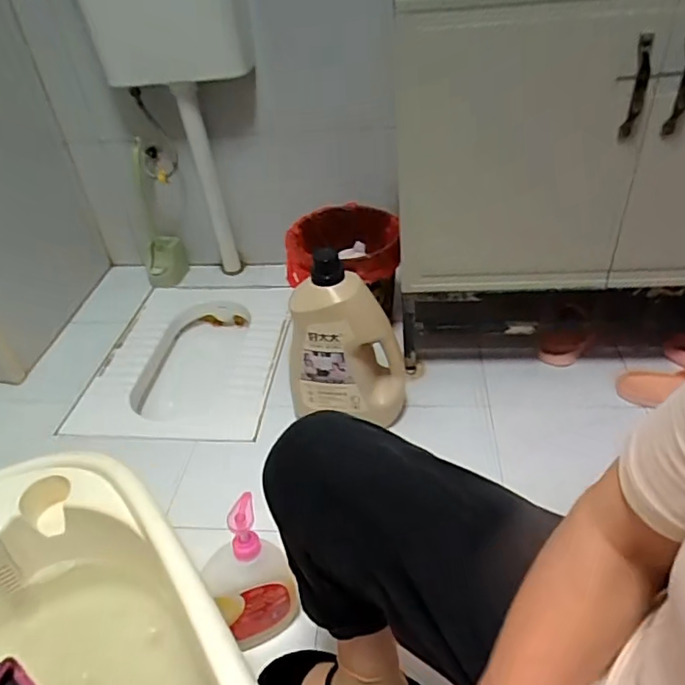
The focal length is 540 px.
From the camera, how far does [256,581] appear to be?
688 millimetres

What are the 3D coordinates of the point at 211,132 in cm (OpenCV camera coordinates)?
(-33.8, -54.0, 137.9)

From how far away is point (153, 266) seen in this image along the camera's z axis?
1494mm

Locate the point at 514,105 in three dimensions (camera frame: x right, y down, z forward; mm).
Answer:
(243, -334, 755)

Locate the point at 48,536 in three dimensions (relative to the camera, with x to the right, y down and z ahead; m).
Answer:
(-0.417, 0.276, 0.761)

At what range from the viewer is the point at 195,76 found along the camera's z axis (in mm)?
1089

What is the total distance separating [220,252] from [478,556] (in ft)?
4.194

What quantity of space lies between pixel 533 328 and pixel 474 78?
1.788 feet

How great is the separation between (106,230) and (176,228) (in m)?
0.202

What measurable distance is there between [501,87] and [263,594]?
29.58 inches

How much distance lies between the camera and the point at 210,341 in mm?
1537

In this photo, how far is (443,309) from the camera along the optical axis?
3.532 ft

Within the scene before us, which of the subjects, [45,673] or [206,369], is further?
[206,369]

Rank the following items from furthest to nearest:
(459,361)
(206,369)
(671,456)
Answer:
(206,369)
(459,361)
(671,456)

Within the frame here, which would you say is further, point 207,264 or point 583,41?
point 207,264

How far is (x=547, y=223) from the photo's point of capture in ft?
3.012

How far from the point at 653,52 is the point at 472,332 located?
0.571 m

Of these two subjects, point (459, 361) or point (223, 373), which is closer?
point (459, 361)

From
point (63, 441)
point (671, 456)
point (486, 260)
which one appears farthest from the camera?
point (63, 441)

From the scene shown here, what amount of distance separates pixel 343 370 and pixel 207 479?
1.133 feet

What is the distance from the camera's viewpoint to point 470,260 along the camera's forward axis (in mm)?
981

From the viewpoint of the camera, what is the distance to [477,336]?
1.152 meters

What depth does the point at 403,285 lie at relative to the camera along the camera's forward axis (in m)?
1.030
